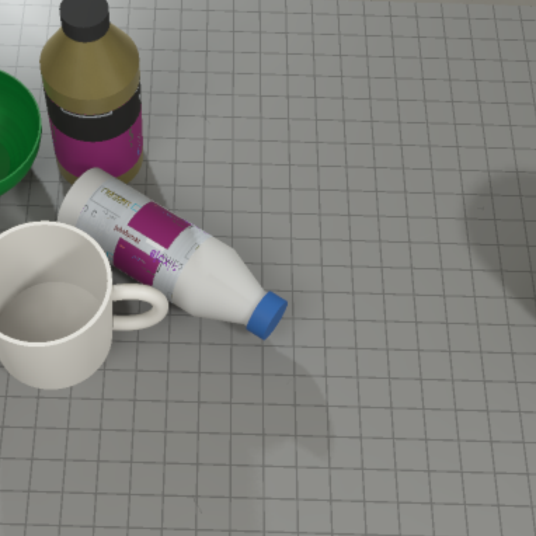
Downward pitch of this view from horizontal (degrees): 61
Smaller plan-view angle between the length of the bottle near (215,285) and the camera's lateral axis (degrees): 33
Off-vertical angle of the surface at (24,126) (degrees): 35
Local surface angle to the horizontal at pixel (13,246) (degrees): 88
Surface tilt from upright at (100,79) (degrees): 32
